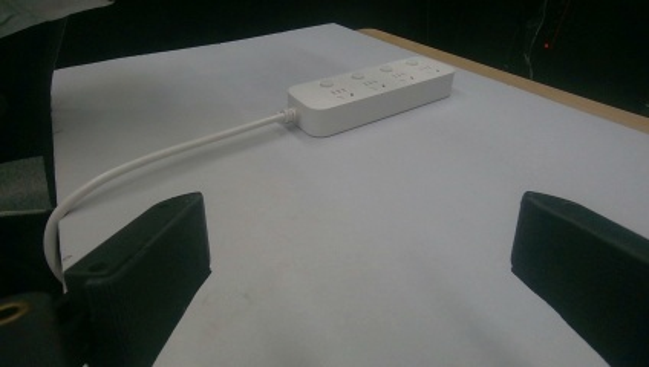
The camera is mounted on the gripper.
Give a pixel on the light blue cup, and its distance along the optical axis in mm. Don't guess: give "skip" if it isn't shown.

skip

